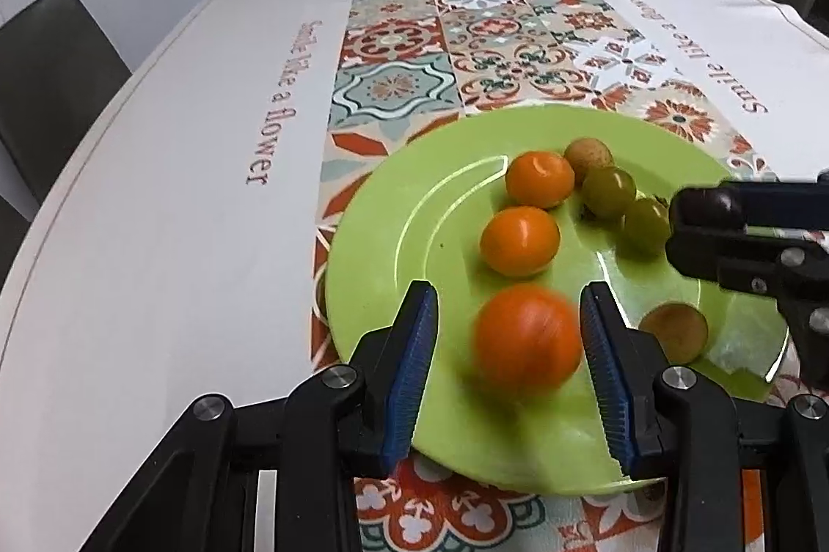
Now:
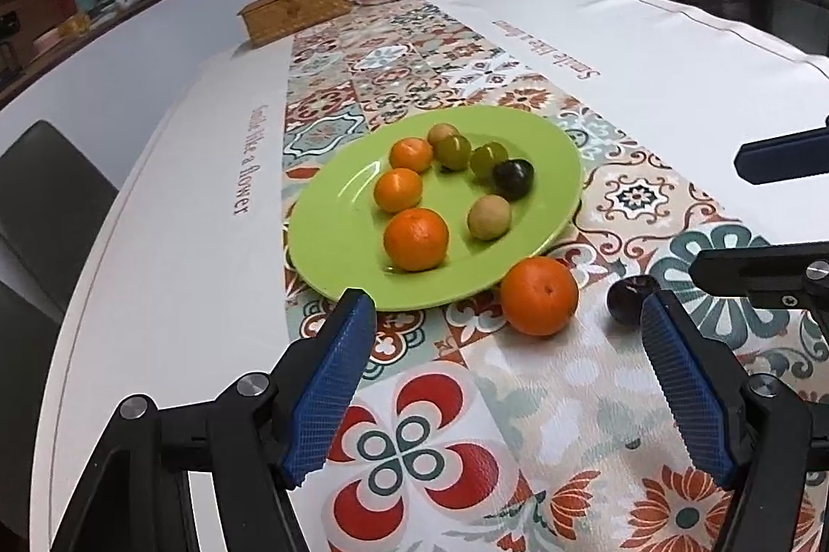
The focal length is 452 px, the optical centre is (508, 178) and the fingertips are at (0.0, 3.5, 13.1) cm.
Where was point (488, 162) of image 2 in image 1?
[660, 227]
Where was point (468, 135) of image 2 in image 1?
[630, 170]
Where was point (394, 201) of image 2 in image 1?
[515, 261]
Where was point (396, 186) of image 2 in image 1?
[523, 238]
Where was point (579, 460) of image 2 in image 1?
out of view
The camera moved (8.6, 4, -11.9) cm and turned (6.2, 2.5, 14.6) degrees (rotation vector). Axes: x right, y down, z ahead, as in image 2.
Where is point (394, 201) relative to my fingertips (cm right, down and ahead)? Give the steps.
In image 1: (515, 261)
Lens distortion: small
Without the rotation = (515, 261) rotated by (-6.2, -2.5, -14.6) degrees = (523, 310)
Shift in x = 523 − 394 = 129 px
Pixels from centre = 523 − 508 = 15 px
Depth = (focal length × move right − pixels from centre × move ahead) / shift = (452 × 8.6 − 15 × (-11.9)) / 129 = (3887.2 − (-178.5)) / 129 = 4065.7 / 129 = 31.5 cm
Right of the camera ≈ -8.2 cm
Down from the camera ≈ 1.6 cm
From the fingertips = (right, down, depth) − fingertips = (-8.2, 1.6, 31.5) − (0.0, 3.5, 13.1) = (-8.2, -1.9, 18.4) cm
Between the fingers? no
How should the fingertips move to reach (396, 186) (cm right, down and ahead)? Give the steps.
In image 1: (523, 238)
Lens distortion: small
Without the rotation = (523, 238) rotated by (-6.2, -2.5, -14.6) degrees = (525, 285)
Shift in x = 525 − 396 = 129 px
Pixels from centre = 525 − 508 = 17 px
Depth = (focal length × move right − pixels from centre × move ahead) / shift = (452 × 8.6 − 17 × (-11.9)) / 129 = (3887.2 − (-202.3)) / 129 = 4089.5 / 129 = 31.7 cm
Right of the camera ≈ -8.0 cm
Down from the camera ≈ 0.6 cm
From the fingertips = (right, down, depth) − fingertips = (-8.0, 0.6, 31.7) − (0.0, 3.5, 13.1) = (-8.0, -2.9, 18.6) cm
Between the fingers? no
